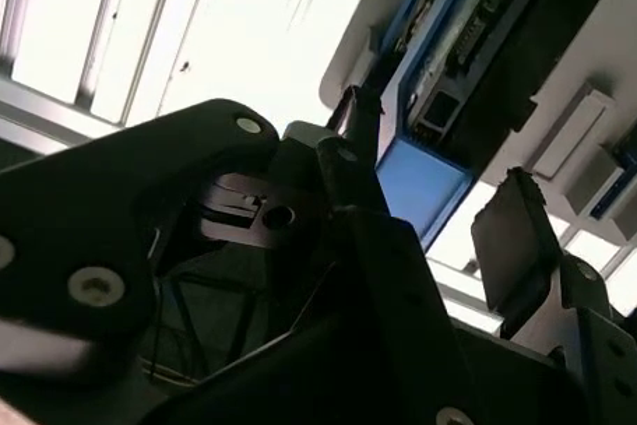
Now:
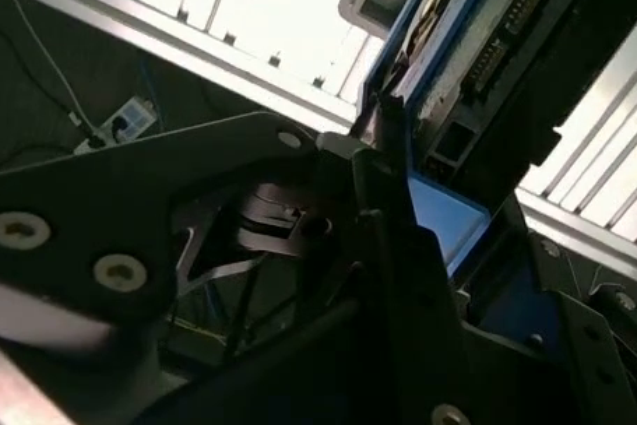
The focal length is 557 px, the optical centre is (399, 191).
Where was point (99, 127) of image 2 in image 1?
hidden
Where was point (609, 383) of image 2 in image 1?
on the gripper
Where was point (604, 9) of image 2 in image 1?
moved
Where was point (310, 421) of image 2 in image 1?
on the gripper
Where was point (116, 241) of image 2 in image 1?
on the gripper
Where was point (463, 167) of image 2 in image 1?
moved
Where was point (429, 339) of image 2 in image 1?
on the gripper
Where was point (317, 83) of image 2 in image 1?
hidden
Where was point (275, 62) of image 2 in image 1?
hidden
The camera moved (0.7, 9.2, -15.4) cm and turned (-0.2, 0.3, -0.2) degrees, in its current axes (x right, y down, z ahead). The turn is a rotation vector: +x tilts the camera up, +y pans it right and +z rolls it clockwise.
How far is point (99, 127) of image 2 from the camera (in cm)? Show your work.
Same point in image 1: hidden, so can't triangulate
Depth ≈ 136.3 cm
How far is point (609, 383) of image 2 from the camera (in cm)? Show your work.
Same point in image 1: it moves with the camera, so can't triangulate
Depth ≈ 8.4 cm
